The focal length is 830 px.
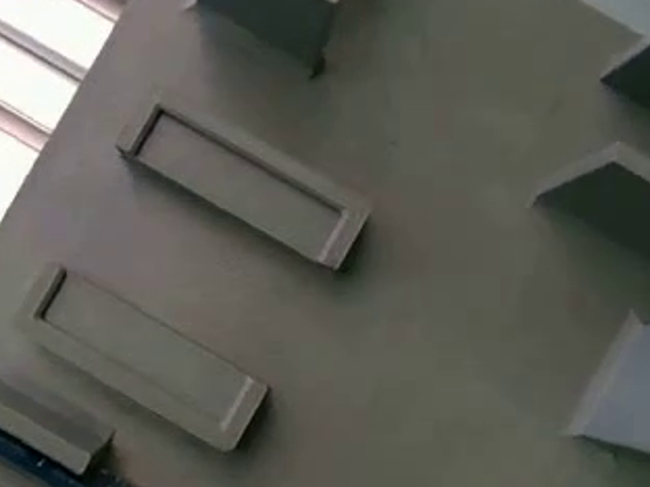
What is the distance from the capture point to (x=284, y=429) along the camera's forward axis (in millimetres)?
193

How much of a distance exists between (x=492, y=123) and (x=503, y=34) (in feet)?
0.072

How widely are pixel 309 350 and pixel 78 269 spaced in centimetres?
5.8

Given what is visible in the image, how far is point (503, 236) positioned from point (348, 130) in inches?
1.75

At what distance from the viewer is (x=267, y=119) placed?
0.201 m

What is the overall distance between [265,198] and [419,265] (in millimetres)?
41

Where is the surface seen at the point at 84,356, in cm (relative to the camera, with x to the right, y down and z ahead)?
(-5.4, 2.5, 17.9)

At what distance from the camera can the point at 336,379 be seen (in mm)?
196

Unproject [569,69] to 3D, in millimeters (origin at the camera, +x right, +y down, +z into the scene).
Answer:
(57, -41, 212)

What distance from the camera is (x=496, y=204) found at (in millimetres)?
206

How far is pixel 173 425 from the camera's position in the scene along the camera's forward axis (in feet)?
0.625

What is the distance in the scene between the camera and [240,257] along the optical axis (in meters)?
0.196

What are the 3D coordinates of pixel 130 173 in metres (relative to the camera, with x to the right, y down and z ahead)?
(-0.047, -0.017, 0.196)

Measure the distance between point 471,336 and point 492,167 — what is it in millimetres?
40

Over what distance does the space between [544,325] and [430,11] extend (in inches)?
3.15

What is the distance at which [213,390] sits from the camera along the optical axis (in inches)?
7.19

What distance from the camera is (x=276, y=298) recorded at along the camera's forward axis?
7.74 inches

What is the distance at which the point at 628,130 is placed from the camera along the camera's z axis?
0.212m
